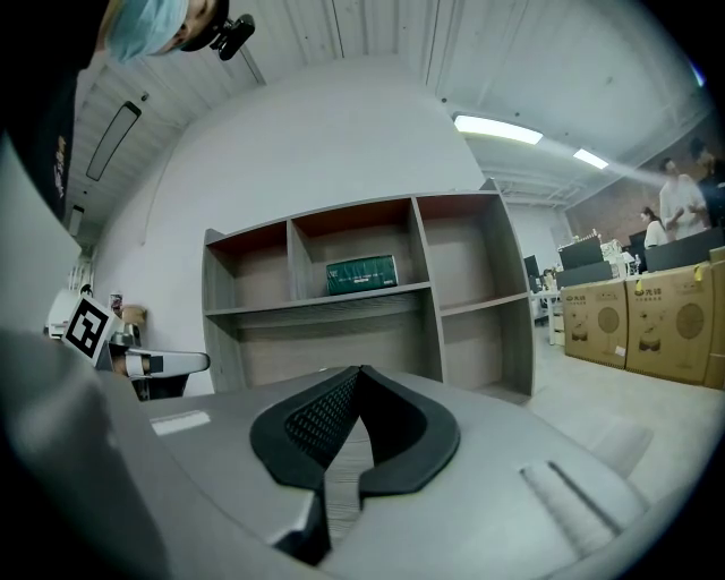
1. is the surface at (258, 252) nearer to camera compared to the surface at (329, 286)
no
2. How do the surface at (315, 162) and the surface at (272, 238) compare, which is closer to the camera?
the surface at (272, 238)
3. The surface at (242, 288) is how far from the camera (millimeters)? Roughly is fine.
approx. 516 millimetres
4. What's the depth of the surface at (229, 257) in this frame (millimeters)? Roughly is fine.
approx. 501 millimetres
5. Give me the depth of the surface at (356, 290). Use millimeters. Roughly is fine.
approx. 382 millimetres
